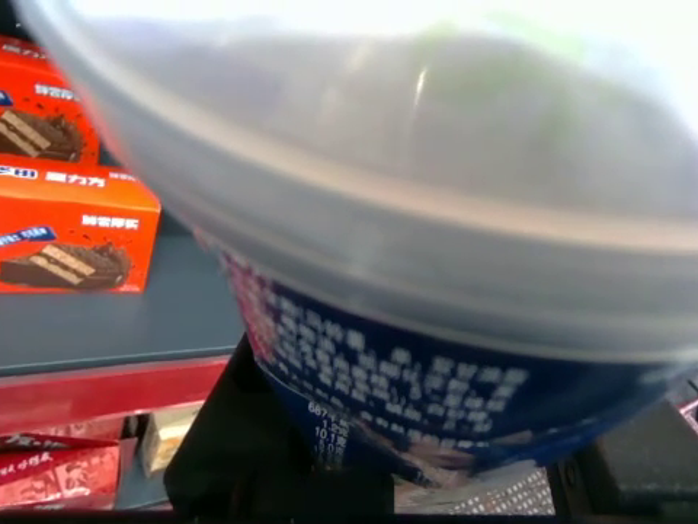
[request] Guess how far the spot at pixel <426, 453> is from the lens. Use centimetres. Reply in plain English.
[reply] The range from the camera to the spot at pixel <426, 453> is 6.4 centimetres.
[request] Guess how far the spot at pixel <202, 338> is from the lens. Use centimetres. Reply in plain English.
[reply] The range from the camera to the spot at pixel <202, 338> is 39.4 centimetres.
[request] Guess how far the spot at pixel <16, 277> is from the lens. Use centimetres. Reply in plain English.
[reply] The range from the camera to the spot at pixel <16, 277> is 34.3 centimetres.
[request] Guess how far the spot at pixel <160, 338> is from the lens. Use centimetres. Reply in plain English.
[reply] The range from the camera to the spot at pixel <160, 338> is 38.0 centimetres.
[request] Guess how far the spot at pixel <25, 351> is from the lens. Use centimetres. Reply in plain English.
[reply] The range from the camera to the spot at pixel <25, 351> is 33.5 centimetres.
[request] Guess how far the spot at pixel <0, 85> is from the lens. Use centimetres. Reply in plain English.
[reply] The range from the camera to the spot at pixel <0, 85> is 36.3 centimetres.
